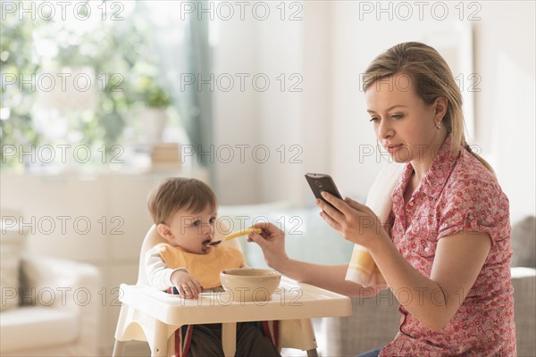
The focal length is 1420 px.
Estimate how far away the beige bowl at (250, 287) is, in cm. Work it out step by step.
Edge pixels: (220, 279), (281, 279)
Actual span: about 11.8 cm
Apparent span = 281 - 220 = 61 px
Distance from the camera = focal length * actual span / apparent span = 1420 * 11.8 / 61 = 274.7 cm
